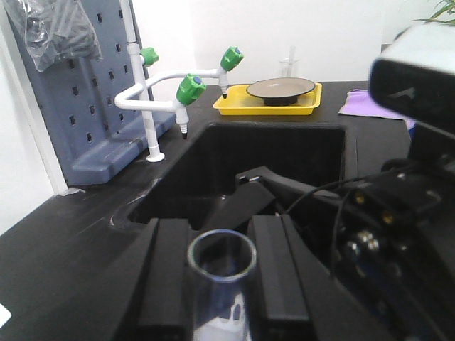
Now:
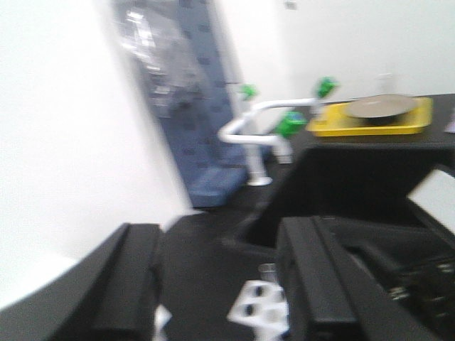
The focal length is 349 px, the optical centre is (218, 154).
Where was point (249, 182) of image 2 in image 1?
[141, 158]
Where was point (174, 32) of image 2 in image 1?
out of view
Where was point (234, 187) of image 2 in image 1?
[125, 163]
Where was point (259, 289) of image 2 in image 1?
hidden
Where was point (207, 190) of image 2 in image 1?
[92, 164]
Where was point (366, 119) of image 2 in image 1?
[266, 99]
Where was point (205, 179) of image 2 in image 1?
[92, 153]
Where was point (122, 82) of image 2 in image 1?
out of view
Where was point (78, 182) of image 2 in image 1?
out of view
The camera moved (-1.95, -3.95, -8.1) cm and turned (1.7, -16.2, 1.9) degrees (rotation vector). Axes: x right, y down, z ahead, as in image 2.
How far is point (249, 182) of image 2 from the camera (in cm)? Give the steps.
Match in image 1: (141, 158)
Lens distortion: small
With the camera's turn undone = (141, 158) rotated by (-1.7, 16.2, -1.9) degrees = (241, 169)
Parallax in y = 169 - 182 = -13 px
Pixels from centre = 169 - 154 = 15 px
Depth = (focal length * move down - pixels from centre * move ahead) / parallax = (349 * (-3.95) - 15 * (-8.1)) / (-13) = (-1378.55 - (-121.5)) / (-13) = -1257.05 / (-13) = 96.7 cm
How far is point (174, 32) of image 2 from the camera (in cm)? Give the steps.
Match in image 1: out of view, so can't triangulate
Depth by eye ≈ 85.7 cm
